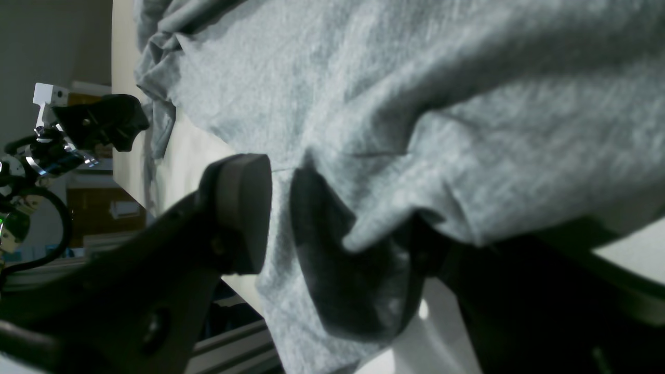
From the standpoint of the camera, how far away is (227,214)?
0.077 m
